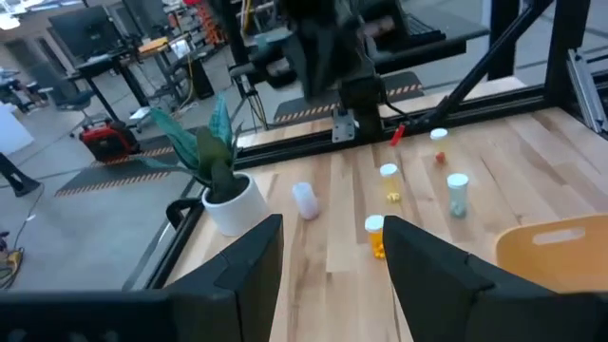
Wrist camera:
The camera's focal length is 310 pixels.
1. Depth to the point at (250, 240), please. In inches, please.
The point at (250, 240) lies at roughly 3.3 in from the camera.
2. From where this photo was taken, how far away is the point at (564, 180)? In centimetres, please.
The point at (564, 180) sits 43.8 cm from the camera.
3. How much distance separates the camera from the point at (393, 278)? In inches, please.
Relative to the camera, the point at (393, 278) sits at a depth of 3.8 in.
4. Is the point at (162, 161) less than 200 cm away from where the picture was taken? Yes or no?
no
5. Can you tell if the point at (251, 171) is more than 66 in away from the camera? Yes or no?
no
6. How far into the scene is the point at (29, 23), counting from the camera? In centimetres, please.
From where the picture was taken, the point at (29, 23) is about 375.1 cm away.
